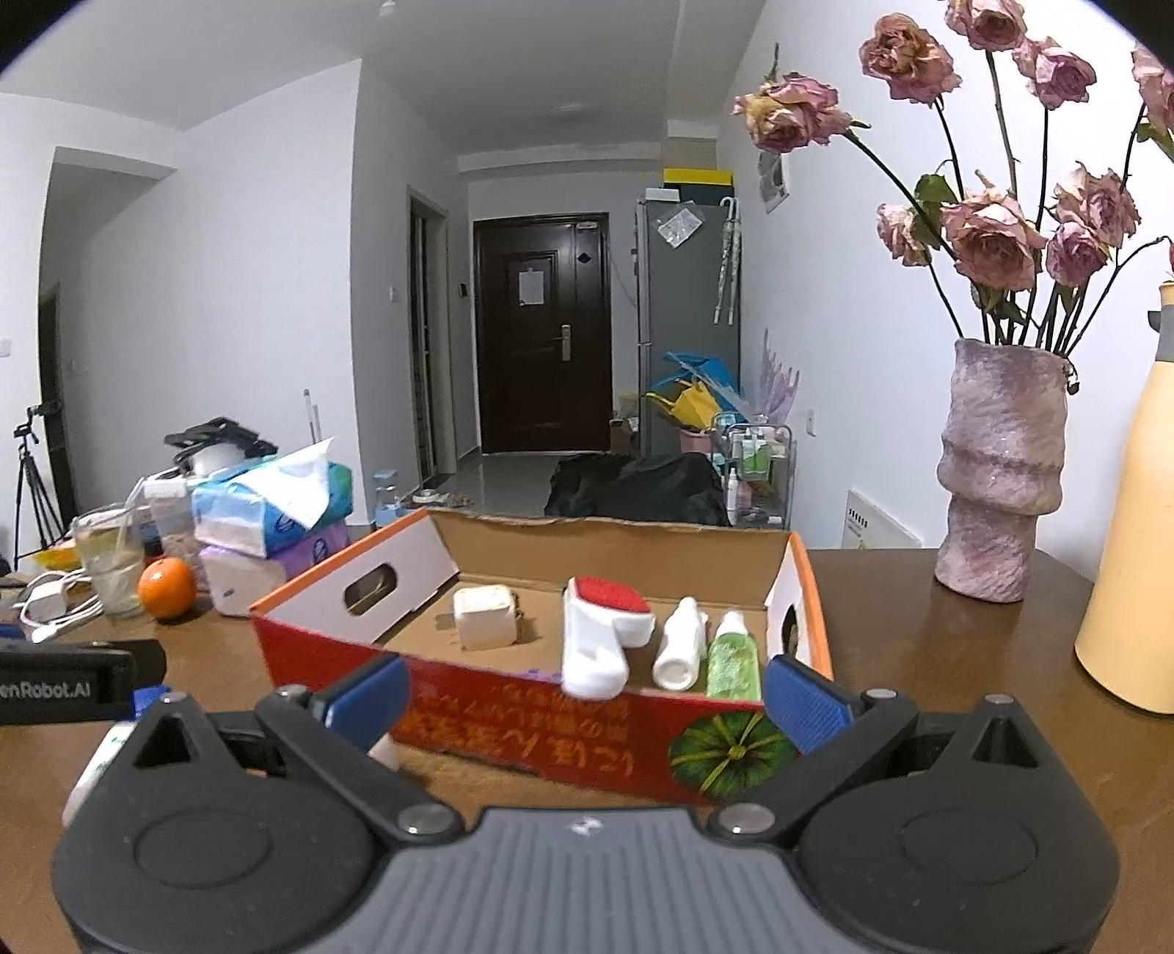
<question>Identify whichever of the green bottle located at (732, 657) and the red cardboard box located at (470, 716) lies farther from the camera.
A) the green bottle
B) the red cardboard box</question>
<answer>A) the green bottle</answer>
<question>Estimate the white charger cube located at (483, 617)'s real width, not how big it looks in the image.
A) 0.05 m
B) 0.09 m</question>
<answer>A) 0.05 m</answer>
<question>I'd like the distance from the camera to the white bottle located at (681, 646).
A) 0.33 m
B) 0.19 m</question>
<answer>A) 0.33 m</answer>
